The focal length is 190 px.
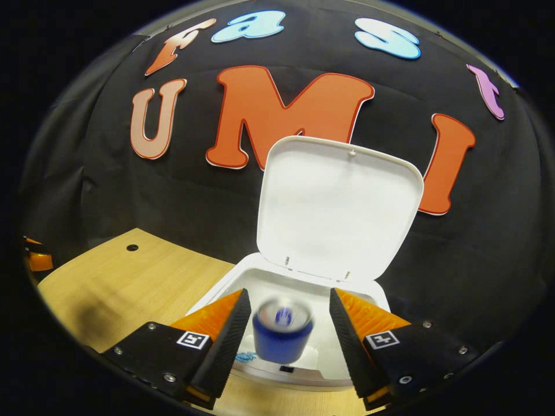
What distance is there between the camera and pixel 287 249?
232 mm

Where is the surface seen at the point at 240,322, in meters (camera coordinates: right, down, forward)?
(-0.028, 0.091, 0.106)

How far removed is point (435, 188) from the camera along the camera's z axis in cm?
32.2

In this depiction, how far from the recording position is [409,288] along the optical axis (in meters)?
0.460

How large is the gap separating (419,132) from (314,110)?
23.5 cm

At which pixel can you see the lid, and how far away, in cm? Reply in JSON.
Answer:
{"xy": [339, 208], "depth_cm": 19.4}

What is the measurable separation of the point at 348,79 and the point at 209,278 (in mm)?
682

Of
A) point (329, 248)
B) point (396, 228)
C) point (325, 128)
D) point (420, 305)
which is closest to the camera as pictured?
point (396, 228)

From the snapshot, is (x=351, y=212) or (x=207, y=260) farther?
(x=207, y=260)

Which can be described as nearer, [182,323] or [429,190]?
[182,323]

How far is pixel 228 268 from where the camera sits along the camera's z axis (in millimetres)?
561

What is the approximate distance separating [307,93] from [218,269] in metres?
0.600

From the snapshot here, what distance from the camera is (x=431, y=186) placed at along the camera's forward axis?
32.4 centimetres

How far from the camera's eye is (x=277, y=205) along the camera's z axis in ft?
0.699

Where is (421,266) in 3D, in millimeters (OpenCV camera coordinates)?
(443, 202, 417)

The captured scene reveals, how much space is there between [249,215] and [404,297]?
2.076 ft

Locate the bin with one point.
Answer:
[322,358]

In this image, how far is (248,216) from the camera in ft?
1.537

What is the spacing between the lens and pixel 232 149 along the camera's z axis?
392 mm
